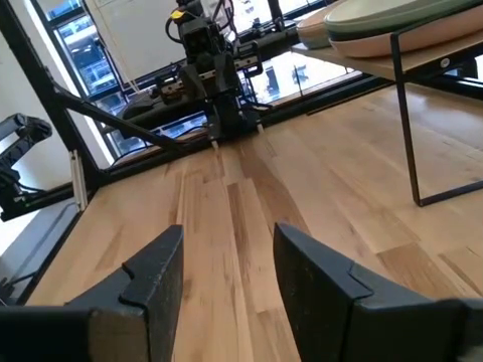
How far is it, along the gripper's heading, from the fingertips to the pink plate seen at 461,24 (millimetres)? The pink plate seen at 461,24: 211 mm.
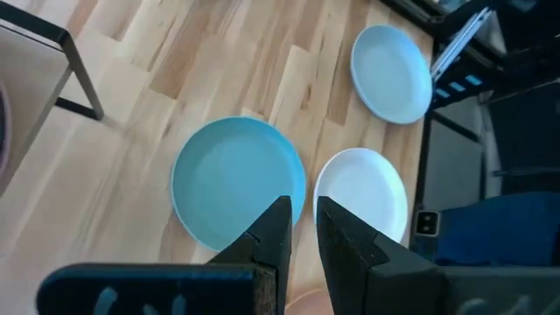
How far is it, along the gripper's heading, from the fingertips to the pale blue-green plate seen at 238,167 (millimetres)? The pale blue-green plate seen at 238,167: 278 mm.
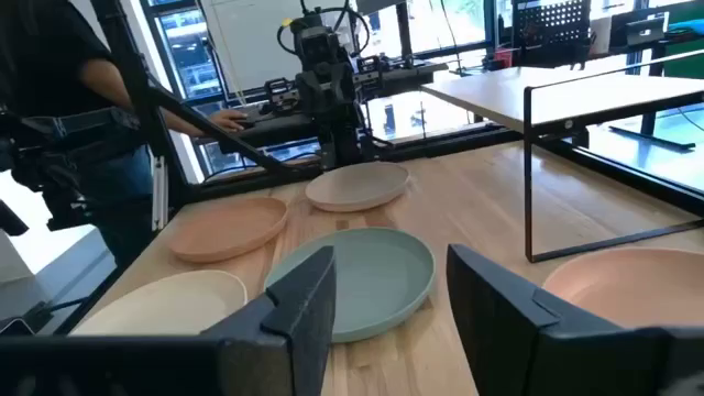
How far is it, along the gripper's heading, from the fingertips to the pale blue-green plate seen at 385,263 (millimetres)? The pale blue-green plate seen at 385,263: 268 mm.
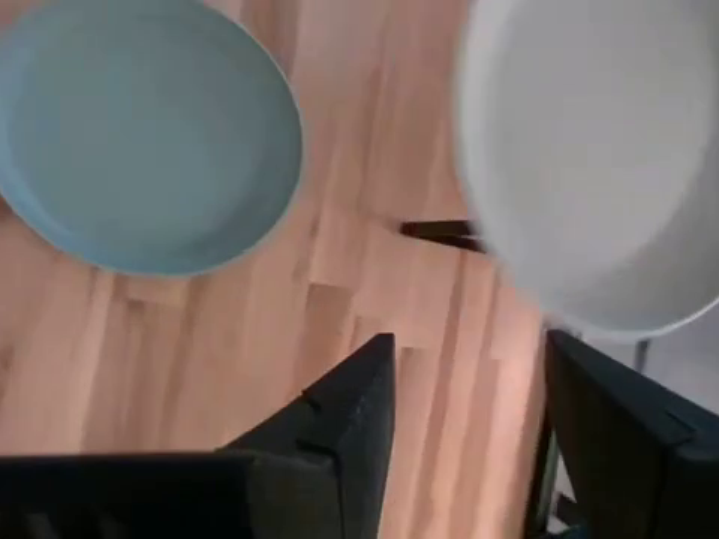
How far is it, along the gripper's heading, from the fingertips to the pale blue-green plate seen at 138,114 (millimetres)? The pale blue-green plate seen at 138,114: 242 mm.
